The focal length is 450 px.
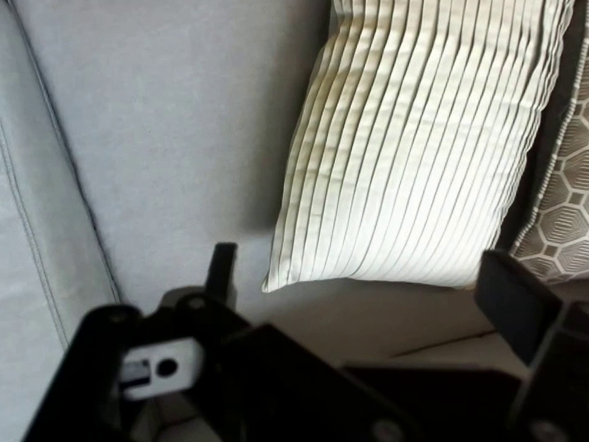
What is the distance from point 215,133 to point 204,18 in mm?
129

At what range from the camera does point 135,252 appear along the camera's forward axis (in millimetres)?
529

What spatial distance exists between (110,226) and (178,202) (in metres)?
0.09

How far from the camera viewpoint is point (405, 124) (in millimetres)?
452

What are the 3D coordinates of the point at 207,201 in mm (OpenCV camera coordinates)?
(-106, -24, 536)

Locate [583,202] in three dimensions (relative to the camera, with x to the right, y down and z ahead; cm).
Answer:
(31.5, -2.0, 51.4)

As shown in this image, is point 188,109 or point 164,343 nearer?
point 164,343

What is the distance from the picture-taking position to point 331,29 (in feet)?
1.62

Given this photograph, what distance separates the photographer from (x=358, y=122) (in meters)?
0.46

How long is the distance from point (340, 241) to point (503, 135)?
19.6 cm

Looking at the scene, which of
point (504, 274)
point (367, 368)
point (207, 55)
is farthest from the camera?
point (207, 55)

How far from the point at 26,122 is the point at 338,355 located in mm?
461

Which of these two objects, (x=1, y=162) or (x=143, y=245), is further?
(x=143, y=245)

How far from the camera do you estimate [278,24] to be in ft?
1.71

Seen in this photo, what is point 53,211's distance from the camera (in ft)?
1.48

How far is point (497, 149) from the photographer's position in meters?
0.47

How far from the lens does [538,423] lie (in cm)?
7.3

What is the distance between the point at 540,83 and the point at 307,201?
0.27m

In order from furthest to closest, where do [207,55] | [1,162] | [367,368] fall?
1. [207,55]
2. [1,162]
3. [367,368]

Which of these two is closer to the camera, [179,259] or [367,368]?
[367,368]

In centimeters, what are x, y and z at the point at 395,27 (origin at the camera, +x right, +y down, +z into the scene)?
(9.6, -18.7, 44.1)

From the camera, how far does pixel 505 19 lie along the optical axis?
1.471 feet

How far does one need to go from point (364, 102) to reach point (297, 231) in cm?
15.1
